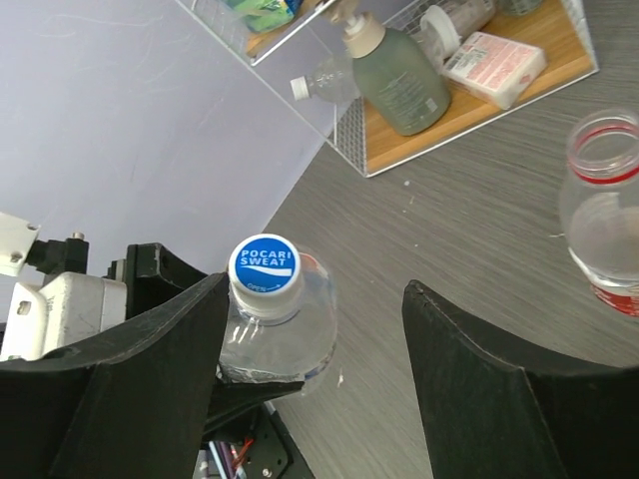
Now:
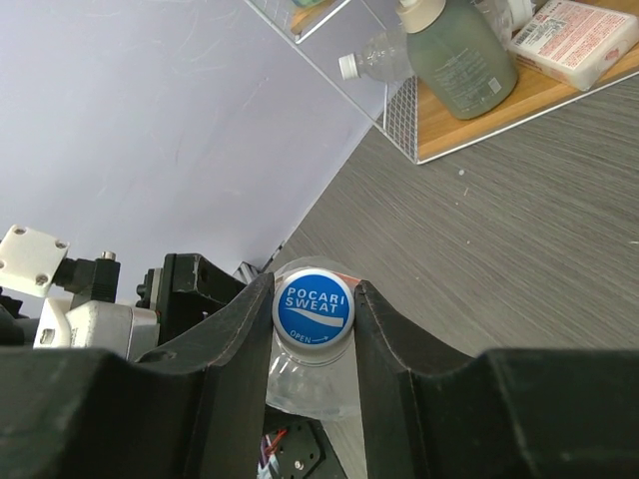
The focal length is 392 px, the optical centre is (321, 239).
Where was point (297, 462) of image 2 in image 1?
[264, 470]
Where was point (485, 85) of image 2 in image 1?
[423, 104]
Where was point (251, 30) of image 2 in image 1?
[205, 53]
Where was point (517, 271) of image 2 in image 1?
[460, 268]
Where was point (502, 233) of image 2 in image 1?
[445, 235]
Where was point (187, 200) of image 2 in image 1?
[143, 218]
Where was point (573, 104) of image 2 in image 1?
[498, 121]
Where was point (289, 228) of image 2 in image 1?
hidden
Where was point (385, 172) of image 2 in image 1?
[338, 185]
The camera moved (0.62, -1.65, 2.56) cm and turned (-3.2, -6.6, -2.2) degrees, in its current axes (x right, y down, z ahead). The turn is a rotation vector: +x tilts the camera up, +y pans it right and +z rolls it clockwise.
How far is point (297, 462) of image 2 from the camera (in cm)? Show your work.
Same point in image 1: (264, 470)
Lens distortion: small
Without the rotation = (264, 470) rotated by (3.2, 6.6, 2.2) degrees = (303, 438)
Parallax in y = 438 - 462 = -24 px
Pixels from centre = 438 - 239 = 199 px
Depth = (focal length * move down - pixels from centre * move ahead) / parallax = (392 * (-1.65) - 199 * 2.56) / (-24) = (-646.8 - 509.44) / (-24) = -1156.24 / (-24) = 48.2 cm
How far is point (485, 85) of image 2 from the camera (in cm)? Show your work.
Same point in image 1: (423, 104)
Lens distortion: small
Without the rotation = (423, 104) rotated by (3.2, 6.6, 2.2) degrees = (482, 78)
Parallax in y = 78 - 85 = -7 px, too small to triangulate
Depth by eye ~ 43.9 cm
